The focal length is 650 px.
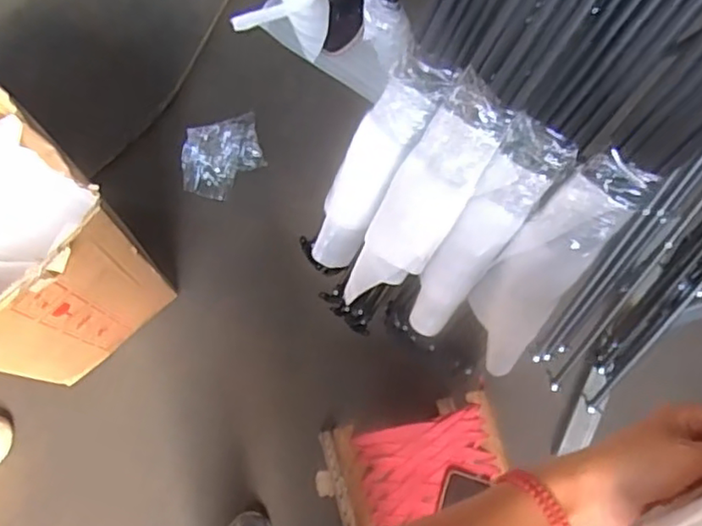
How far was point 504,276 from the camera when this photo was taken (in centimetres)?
58.6

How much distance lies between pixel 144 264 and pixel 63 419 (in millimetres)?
404

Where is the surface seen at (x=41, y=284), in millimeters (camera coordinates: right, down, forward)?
(-394, 27, 796)

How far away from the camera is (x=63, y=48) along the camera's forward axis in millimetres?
1435

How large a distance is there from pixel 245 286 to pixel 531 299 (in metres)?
0.820

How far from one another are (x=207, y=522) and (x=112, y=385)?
322 millimetres

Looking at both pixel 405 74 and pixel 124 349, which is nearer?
pixel 405 74

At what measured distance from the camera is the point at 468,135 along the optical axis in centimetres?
52.3

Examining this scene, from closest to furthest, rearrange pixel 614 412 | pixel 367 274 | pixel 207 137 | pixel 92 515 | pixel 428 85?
1. pixel 428 85
2. pixel 367 274
3. pixel 92 515
4. pixel 207 137
5. pixel 614 412

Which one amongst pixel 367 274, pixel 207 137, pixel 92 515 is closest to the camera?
pixel 367 274

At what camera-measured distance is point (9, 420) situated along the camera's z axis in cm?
119.7

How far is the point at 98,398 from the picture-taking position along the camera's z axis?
48.44 inches

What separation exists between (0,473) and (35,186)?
0.570 meters

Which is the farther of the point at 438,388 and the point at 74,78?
the point at 74,78

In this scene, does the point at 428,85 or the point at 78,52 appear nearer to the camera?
the point at 428,85

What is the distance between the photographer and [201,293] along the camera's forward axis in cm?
130.3

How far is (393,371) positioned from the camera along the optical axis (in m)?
1.299

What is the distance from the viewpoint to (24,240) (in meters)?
1.046

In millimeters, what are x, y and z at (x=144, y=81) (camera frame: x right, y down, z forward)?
(-501, -440, 1539)

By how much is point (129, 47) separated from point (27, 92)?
25.7 centimetres

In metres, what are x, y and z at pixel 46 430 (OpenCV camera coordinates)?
(-0.590, 0.325, 1.206)

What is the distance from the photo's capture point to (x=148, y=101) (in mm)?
1569

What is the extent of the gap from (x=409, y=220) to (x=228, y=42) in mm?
978
